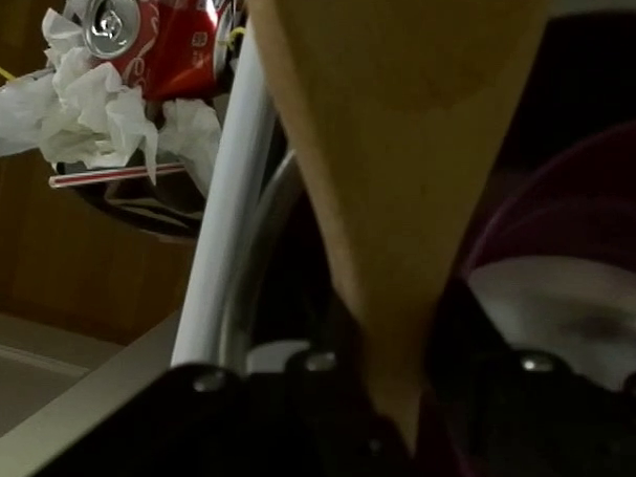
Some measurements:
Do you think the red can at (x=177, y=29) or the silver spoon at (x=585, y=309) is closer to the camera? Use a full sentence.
Between the red can at (x=177, y=29) and the silver spoon at (x=585, y=309), the one that comes first in depth is the silver spoon.
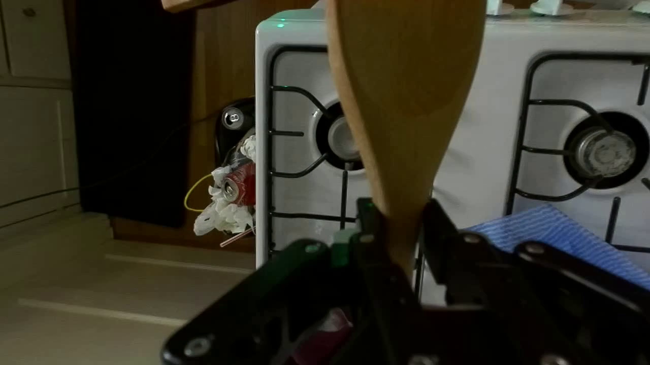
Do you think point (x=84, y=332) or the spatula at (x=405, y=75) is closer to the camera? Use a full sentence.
Between point (x=84, y=332) and the spatula at (x=405, y=75), the one that comes first in depth is the spatula at (x=405, y=75).
